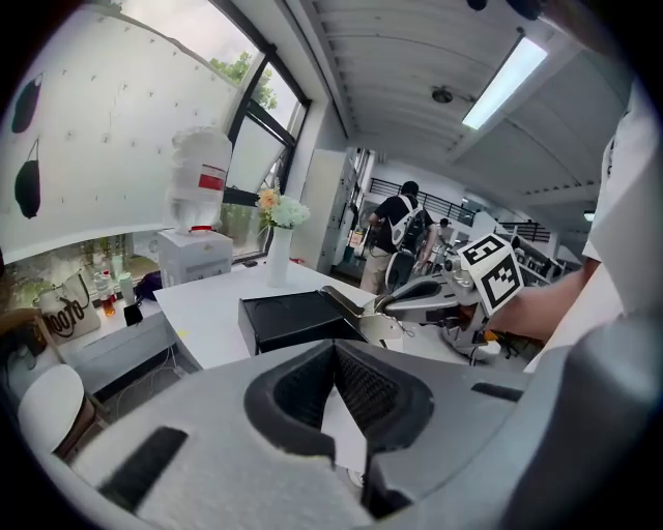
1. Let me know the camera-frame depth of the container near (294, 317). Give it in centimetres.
36.2 centimetres
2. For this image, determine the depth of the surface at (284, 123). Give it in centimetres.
161.3 centimetres
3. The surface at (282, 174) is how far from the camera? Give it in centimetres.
180.6 centimetres
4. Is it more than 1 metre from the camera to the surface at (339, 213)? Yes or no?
Yes
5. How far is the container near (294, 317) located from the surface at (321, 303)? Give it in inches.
4.2 inches
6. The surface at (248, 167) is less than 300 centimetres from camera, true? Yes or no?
Yes
